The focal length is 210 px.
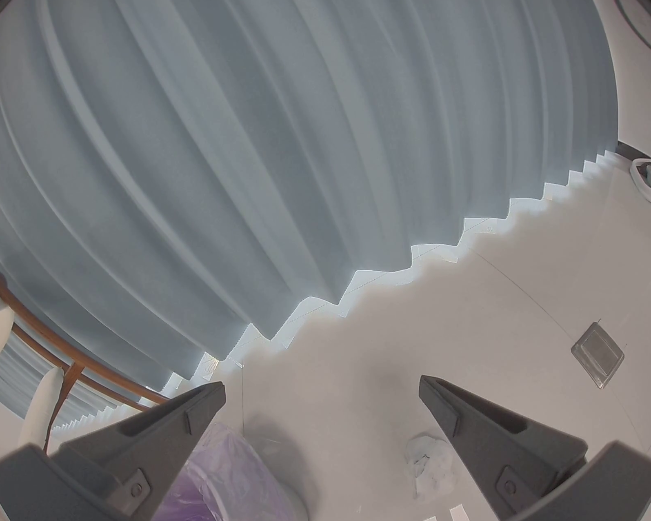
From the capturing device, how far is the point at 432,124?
400 mm

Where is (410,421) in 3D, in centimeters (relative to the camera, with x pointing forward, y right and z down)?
(32.4, 16.8, 30.9)

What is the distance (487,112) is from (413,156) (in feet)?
0.852

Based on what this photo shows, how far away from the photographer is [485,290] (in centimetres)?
45.8

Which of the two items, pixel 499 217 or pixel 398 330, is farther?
pixel 499 217

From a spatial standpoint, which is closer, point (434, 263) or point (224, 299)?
point (224, 299)

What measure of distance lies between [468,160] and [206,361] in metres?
1.046

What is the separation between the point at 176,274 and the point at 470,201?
2.841 feet

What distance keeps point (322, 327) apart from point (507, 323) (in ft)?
1.571

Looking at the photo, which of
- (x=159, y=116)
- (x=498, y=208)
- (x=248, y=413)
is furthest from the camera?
(x=498, y=208)

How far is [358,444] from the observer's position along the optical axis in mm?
325

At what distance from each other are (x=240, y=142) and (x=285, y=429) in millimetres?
609

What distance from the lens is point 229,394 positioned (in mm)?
531

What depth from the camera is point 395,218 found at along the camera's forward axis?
48.5cm

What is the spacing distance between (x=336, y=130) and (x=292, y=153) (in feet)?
0.327

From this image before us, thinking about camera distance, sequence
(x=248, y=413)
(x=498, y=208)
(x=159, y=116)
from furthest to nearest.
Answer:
1. (x=498, y=208)
2. (x=248, y=413)
3. (x=159, y=116)

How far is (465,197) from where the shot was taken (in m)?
0.557

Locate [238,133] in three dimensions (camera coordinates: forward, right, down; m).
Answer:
(0.321, -0.146, -0.220)

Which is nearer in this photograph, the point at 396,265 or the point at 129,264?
the point at 129,264

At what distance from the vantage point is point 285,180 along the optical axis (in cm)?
39.8

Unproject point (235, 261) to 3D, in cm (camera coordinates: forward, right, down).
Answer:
(47.7, -21.2, 0.0)

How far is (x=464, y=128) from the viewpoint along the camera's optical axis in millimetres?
424

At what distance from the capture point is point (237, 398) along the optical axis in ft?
1.670
